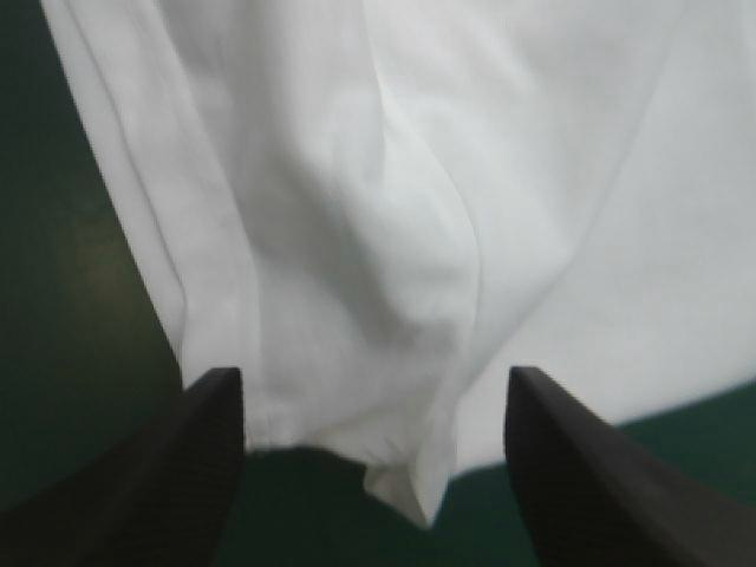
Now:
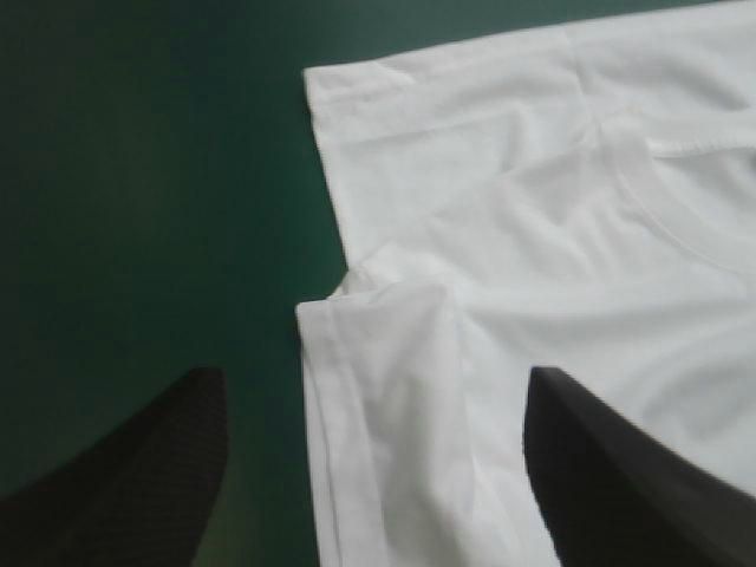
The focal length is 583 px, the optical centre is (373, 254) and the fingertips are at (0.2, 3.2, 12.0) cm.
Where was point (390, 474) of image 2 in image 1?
[233, 135]
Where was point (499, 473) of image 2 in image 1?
[431, 105]
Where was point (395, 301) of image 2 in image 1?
out of view
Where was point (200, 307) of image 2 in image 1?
out of view
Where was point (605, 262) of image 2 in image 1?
out of view
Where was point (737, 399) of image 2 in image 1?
out of view
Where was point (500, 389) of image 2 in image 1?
out of view
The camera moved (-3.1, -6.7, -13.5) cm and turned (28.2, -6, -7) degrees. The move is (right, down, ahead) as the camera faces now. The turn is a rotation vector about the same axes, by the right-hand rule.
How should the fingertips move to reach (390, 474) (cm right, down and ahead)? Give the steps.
Same point in image 1: (233, 135)
Lens distortion: small
With the camera's turn undone = (233, 135) rotated by (-28.2, 6, 7) degrees = (293, 415)
Shift in x = 293 − 390 = -97 px
Pixels from centre = 293 − 373 = -80 px
Depth = (focal length × move right − pixels from centre × move ahead) ÷ shift = (583 × (-3.1) − (-80) × (-13.5)) ÷ (-97) = (-1807.3 − 1080) ÷ (-97) = -2887.3 ÷ (-97) = 29.8 cm
Right of the camera = (x − centre x) × depth ÷ focal length = (390 − 373) × 29.8 ÷ 583 = 0.9 cm
Down from the camera = (y − centre y) × depth ÷ focal length = (474 − 254) × 29.8 ÷ 583 = 11.2 cm
Offset = (right, down, depth) − fingertips = (0.9, 11.2, 29.8) − (0.2, 3.2, 12.0) = (0.7, 8.0, 17.8) cm
If I closed now, would that point be between the fingertips? no
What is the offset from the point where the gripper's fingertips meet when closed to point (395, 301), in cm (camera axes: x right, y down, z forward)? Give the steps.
Same point in image 1: out of view, so can't triangulate
Estimated depth ≈ 32.2 cm
Right of the camera = (x − centre x) × depth ÷ focal length = (395 − 373) × 32.2 ÷ 583 = 1.2 cm
Down from the camera = (y − centre y) × depth ÷ focal length = (301 − 254) × 32.2 ÷ 583 = 2.6 cm
Offset = (right, down, depth) − fingertips = (1.2, 2.6, 32.2) − (0.2, 3.2, 12.0) = (1.0, -0.6, 20.2) cm
If I closed now, would that point be between the fingertips? no
